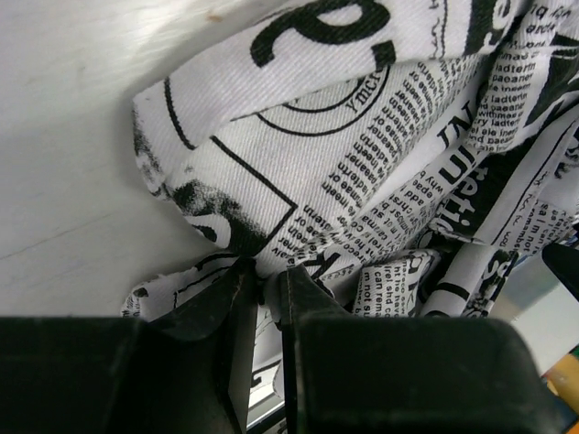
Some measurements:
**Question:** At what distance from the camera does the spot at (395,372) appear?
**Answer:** Approximately 31 millimeters.

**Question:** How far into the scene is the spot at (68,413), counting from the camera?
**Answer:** Approximately 29 millimeters.

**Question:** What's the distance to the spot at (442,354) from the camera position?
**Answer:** Approximately 32 millimeters.

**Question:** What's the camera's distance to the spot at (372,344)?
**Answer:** Approximately 34 millimeters.

